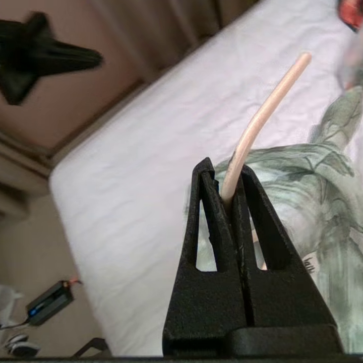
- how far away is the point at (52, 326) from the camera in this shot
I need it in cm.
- approx. 147.7 cm
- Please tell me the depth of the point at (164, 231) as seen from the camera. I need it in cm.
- approx. 78.1 cm
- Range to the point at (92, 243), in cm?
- approx. 85.2 cm
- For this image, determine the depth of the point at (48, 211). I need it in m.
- approx. 1.790 m
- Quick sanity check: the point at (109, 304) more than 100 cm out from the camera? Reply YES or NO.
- NO
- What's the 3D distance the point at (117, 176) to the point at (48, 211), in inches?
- approx. 41.7 in
